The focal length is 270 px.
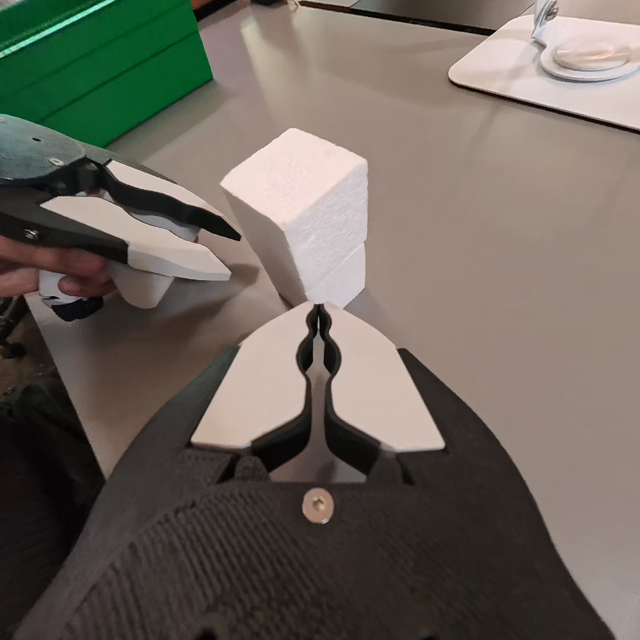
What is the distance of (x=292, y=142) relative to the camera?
0.126 meters

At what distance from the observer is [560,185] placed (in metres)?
0.214

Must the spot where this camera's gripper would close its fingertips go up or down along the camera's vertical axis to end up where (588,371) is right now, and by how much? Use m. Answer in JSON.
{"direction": "down", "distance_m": 0.037}

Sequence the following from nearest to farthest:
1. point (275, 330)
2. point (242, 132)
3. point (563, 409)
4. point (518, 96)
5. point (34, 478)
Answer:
point (275, 330)
point (563, 409)
point (34, 478)
point (518, 96)
point (242, 132)

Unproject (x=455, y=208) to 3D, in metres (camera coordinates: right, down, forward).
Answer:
(0.111, -0.092, 0.221)

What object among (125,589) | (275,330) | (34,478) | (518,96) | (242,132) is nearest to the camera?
(125,589)

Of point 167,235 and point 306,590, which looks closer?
point 306,590

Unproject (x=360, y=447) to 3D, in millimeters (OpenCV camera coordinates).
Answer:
(10, 33, 69)

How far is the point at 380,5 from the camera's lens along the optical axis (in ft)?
1.379

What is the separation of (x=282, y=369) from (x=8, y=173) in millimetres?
169

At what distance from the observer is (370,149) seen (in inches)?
10.67

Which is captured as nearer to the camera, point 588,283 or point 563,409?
point 563,409

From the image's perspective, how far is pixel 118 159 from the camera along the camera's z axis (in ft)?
0.607

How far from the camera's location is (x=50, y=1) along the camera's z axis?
0.371 m

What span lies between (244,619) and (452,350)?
16.5 centimetres

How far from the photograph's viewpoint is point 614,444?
137 mm

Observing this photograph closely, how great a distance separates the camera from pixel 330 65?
0.361 m

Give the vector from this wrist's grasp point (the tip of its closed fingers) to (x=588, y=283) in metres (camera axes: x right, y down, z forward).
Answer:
(0.176, -0.017, 0.030)

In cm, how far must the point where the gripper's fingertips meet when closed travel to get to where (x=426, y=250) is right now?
11.2

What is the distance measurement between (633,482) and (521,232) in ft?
0.526

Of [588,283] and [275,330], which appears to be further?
[588,283]

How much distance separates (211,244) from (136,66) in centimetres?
28.3

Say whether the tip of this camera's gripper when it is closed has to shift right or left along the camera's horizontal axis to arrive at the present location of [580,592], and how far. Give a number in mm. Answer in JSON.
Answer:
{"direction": "right", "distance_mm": 43}

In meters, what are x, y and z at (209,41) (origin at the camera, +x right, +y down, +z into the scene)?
(-0.190, -0.482, 0.464)

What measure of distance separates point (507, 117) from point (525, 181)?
9.0cm

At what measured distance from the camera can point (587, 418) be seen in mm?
144

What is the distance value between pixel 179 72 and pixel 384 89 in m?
0.277
